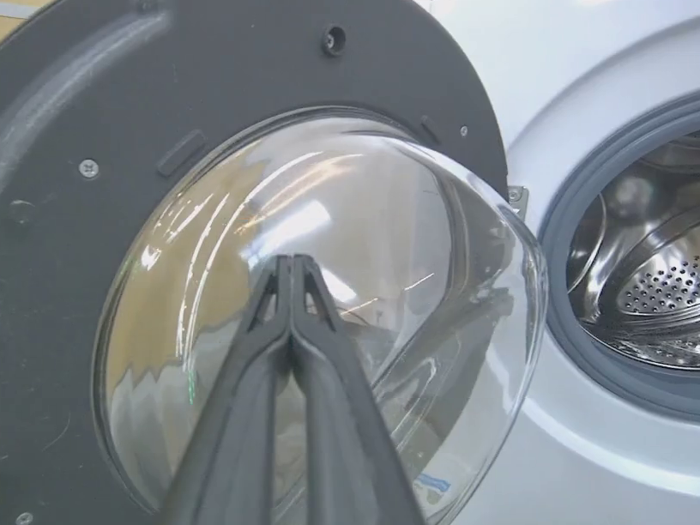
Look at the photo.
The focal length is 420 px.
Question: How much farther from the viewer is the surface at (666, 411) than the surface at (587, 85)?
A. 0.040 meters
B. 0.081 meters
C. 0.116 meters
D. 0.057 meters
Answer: B

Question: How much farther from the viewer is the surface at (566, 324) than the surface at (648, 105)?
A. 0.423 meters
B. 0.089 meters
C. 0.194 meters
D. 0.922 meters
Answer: B

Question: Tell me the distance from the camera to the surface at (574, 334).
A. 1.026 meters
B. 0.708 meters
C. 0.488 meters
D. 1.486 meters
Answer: C

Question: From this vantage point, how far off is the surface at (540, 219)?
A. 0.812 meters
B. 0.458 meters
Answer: B

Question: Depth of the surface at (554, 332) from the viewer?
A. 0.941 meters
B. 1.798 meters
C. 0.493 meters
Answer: C

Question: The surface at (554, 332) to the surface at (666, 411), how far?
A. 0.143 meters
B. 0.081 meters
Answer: A

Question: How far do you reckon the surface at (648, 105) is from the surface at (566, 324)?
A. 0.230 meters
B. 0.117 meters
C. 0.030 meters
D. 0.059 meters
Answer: A

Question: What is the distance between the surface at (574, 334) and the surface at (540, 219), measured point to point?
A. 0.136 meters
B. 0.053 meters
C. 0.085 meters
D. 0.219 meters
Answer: A

